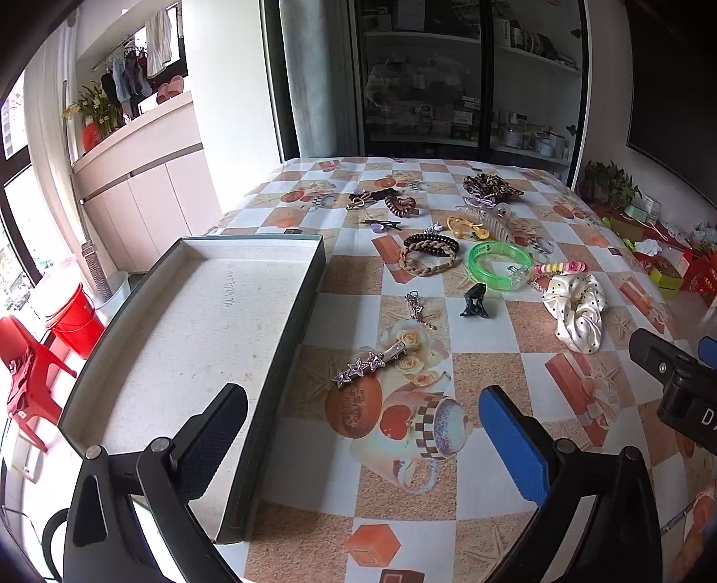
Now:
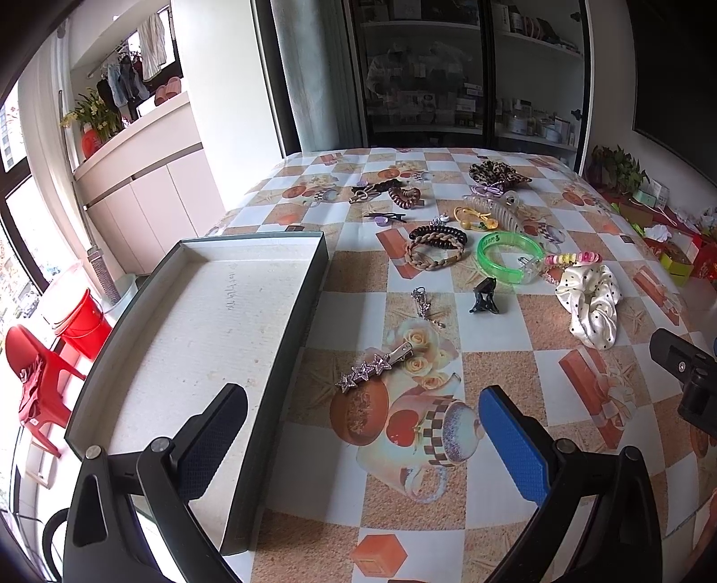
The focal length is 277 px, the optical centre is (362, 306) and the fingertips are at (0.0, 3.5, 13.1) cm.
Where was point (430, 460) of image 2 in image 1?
[422, 453]
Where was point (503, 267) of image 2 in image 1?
[493, 275]
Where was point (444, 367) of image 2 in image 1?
[435, 365]
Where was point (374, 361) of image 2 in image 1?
[369, 358]
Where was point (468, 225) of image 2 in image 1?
[461, 234]
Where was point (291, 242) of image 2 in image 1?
[290, 244]
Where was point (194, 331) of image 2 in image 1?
[191, 326]
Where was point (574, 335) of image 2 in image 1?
[560, 339]
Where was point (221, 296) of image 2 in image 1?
[219, 293]
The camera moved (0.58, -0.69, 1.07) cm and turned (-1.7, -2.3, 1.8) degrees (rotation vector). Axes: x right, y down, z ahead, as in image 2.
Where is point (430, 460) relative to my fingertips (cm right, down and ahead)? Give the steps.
Match in image 1: (422, 453)
Lens distortion: too large to triangulate
Estimated depth ≈ 15.5 cm
Right of the camera ≈ 4.4 cm
Down from the camera ≈ 9.9 cm
Offset = (right, down, depth) − fingertips = (4.4, 9.9, 15.5) − (0.0, 3.5, 13.1) = (4.4, 6.4, 2.4) cm
Between the fingers? no
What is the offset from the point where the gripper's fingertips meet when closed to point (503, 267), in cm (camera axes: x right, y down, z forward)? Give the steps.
Match in image 1: (493, 275)
Lens distortion: too large to triangulate
Estimated depth ≈ 24.4 cm
Right of the camera ≈ 13.9 cm
Down from the camera ≈ -3.8 cm
Offset = (right, down, depth) − fingertips = (13.9, -3.8, 24.4) − (0.0, 3.5, 13.1) = (13.9, -7.3, 11.3) cm
Between the fingers? no
